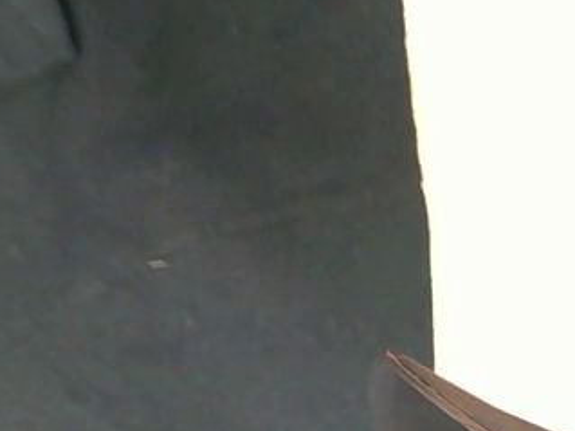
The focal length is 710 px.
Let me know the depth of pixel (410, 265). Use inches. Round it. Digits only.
8
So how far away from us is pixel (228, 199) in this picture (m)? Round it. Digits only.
0.21
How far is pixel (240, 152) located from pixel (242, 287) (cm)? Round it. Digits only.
5
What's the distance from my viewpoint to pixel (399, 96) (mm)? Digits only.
193
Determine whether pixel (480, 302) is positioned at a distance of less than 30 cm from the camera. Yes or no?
yes
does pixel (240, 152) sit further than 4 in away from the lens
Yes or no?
yes
